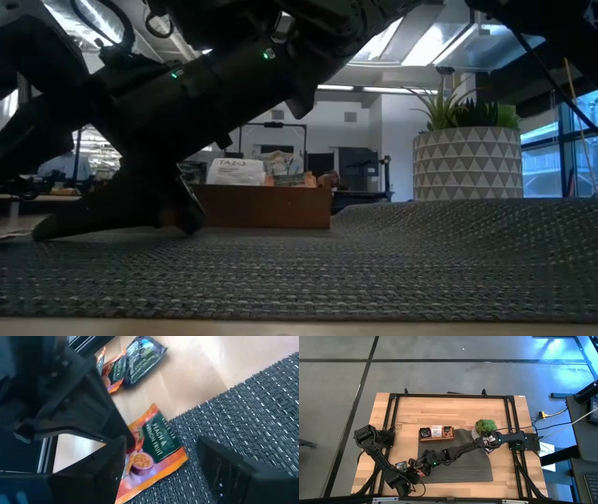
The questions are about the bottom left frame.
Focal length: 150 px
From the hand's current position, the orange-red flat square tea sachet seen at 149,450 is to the left.
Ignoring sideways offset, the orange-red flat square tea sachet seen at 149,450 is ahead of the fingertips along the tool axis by 0.013 meters.
